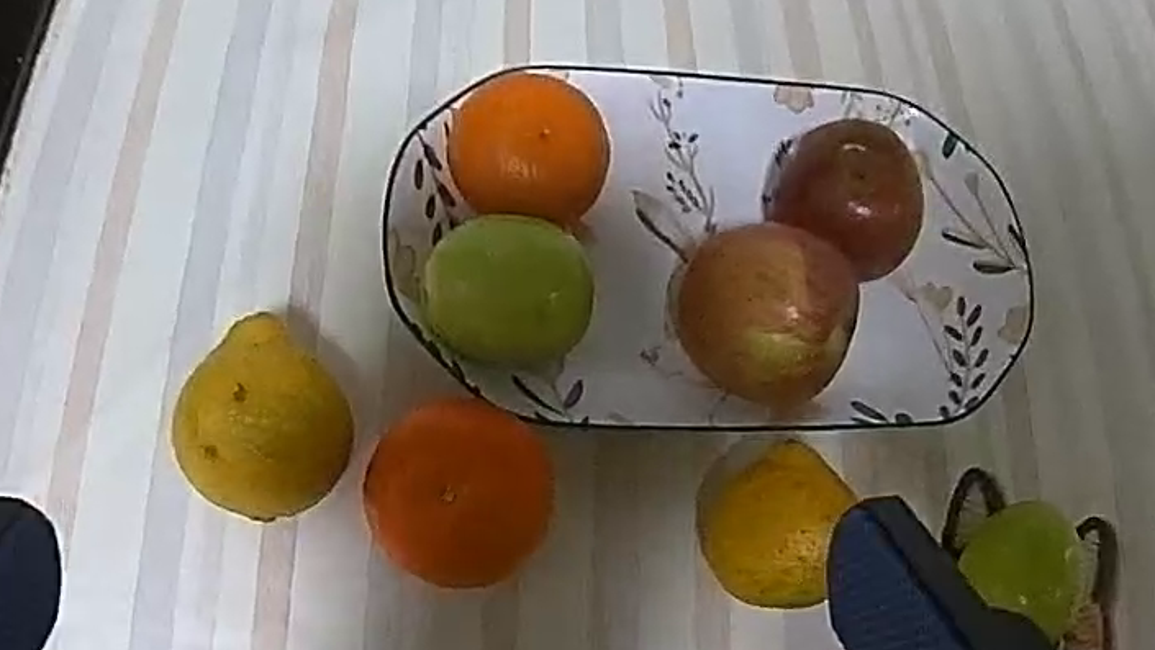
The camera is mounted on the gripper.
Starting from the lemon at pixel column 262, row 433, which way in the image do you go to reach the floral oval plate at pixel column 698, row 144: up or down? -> up
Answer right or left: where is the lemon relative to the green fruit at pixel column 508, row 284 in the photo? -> left
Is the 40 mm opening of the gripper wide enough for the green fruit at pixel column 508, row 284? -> no
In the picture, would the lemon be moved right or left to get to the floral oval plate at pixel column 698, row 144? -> right
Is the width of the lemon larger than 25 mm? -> yes
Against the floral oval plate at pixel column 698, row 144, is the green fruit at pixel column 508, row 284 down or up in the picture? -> down
